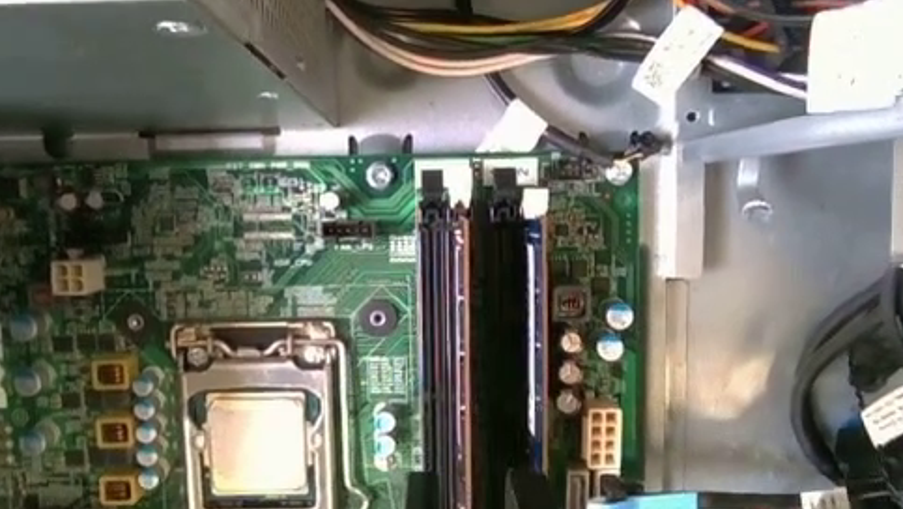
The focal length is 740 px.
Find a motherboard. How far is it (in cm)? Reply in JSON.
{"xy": [184, 363], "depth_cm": 22.6}
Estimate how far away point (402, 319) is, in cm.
22.8
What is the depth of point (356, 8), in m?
0.205
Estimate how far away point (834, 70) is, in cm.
12.4
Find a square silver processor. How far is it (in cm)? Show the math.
Position in the image: (255, 453)
Edge pixels: (256, 392), (256, 496)
Apparent size = 496 - 392 = 104 px
Actual size ≈ 3.3 cm
Depth = focal length * actual size / apparent size = 740 * 3.3 / 104 = 23.5 cm
